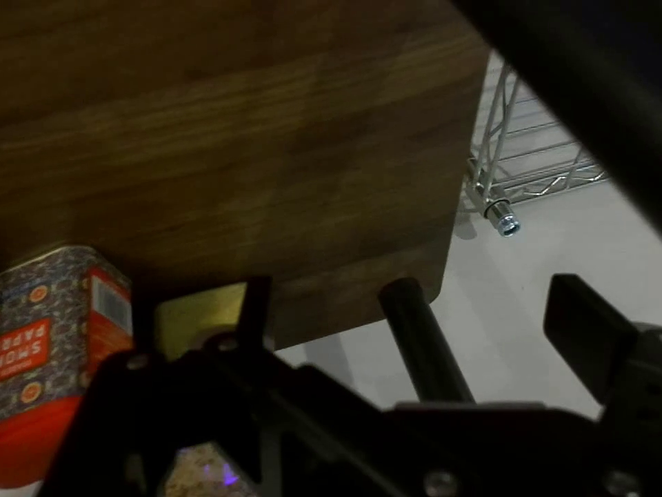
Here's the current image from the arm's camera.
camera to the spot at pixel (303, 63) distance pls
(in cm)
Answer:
about 19.3 centimeters
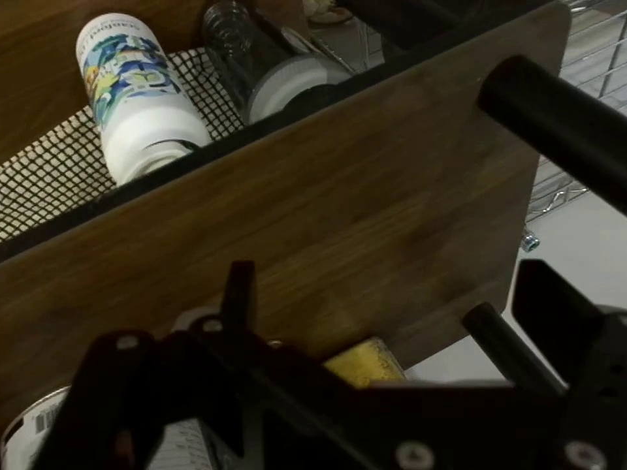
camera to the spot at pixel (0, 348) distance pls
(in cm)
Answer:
about 20.1 centimeters
